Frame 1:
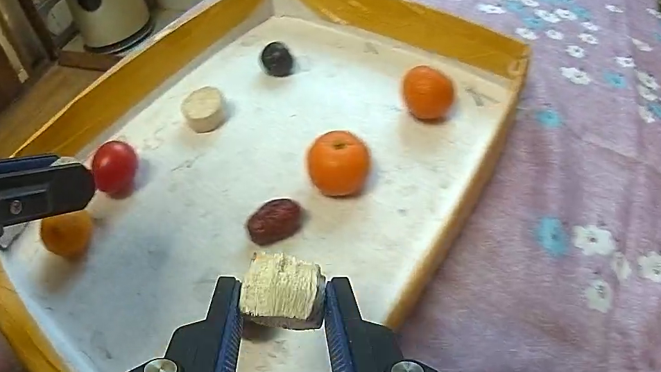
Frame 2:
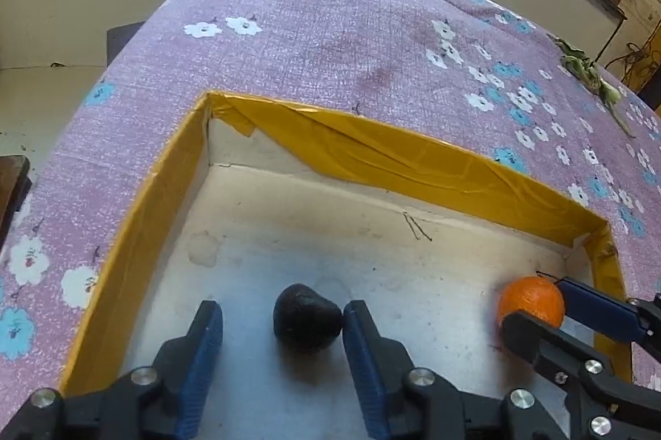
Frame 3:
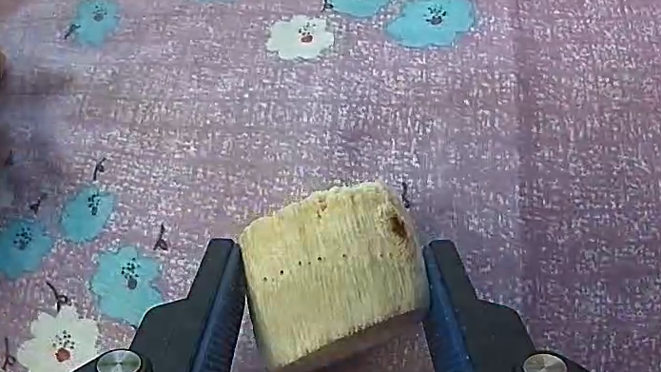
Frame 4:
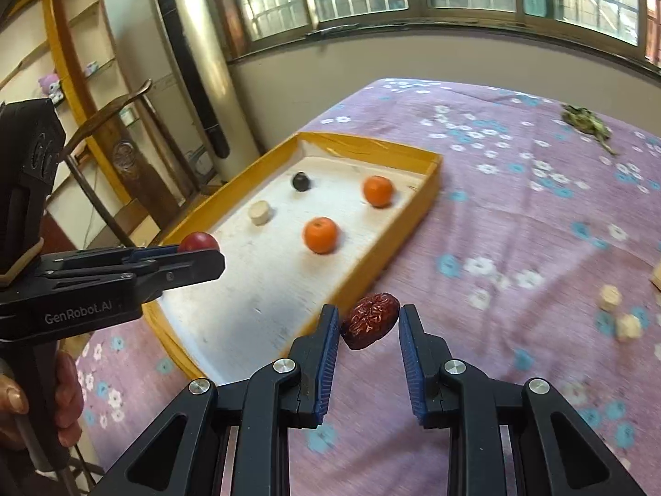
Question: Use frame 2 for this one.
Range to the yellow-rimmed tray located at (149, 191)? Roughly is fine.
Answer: 11 centimeters or so.

